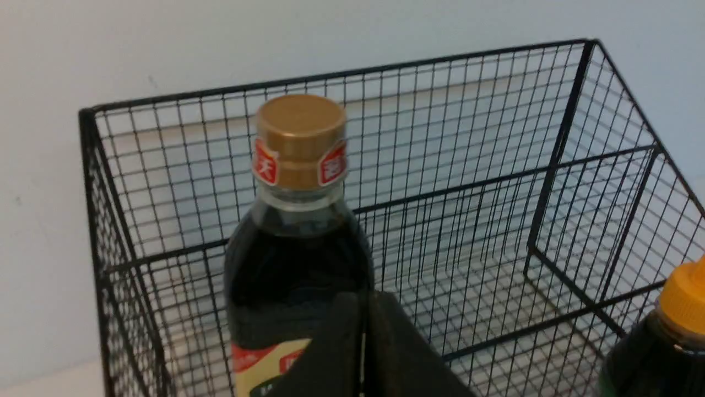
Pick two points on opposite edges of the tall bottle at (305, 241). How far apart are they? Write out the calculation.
Actual size: about 6.1 cm
Opposite edges: (226, 251), (364, 235)
Size in pixels = sqrt((364 - 226)^2 + (251 - 235)^2) = 139 px
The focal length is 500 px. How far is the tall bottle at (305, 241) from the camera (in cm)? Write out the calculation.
Distance from the camera = focal length * actual size / size in pixels = 500 * 6.1 / 139 = 21.9 cm
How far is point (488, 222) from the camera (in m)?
0.489
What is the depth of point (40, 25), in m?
0.290
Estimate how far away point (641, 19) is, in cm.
46.0
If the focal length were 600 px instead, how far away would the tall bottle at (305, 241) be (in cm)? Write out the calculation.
Distance from the camera = focal length * actual size / size in pixels = 600 * 6.1 / 139 = 26.3 cm
